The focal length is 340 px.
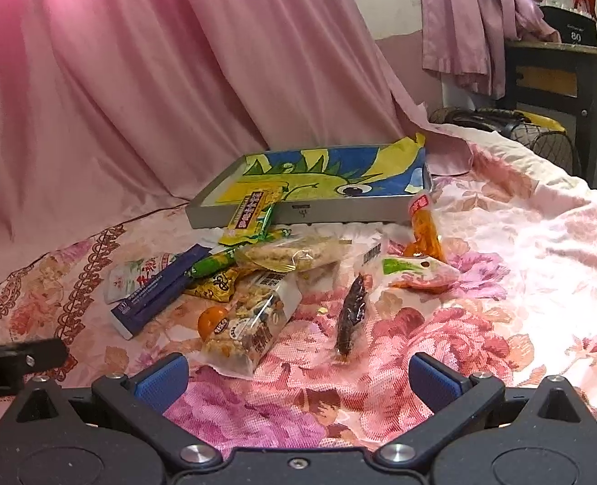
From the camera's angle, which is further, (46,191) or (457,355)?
(46,191)

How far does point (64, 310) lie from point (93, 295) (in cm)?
4.5

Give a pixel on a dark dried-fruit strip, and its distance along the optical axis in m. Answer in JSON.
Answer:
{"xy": [352, 315], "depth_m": 0.272}

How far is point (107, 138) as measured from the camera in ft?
1.977

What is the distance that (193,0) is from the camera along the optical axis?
1.635ft

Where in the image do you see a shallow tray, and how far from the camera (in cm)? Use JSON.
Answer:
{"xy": [295, 215], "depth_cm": 45.5}

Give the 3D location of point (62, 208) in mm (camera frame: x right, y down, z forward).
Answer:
(-493, -83, 588)

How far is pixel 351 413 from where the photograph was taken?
0.214 m

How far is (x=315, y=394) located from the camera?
229mm

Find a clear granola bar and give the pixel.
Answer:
(254, 324)

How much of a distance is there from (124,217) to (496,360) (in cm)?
62.2

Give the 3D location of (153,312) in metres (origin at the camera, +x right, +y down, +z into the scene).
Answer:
(-0.152, 0.071, 0.328)

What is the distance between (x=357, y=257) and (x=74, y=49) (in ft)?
2.012

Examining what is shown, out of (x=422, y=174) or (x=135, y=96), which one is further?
(x=135, y=96)

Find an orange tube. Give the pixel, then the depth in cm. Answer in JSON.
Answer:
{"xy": [425, 229], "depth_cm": 34.1}

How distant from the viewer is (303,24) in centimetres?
55.9

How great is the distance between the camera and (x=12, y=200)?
530mm

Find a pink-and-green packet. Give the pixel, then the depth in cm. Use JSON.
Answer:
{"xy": [418, 272], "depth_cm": 29.9}

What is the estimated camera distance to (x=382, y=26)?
0.714m

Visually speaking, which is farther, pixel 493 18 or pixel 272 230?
pixel 493 18

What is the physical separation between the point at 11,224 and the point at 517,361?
2.807 ft

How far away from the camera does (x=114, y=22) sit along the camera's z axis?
48.4 centimetres
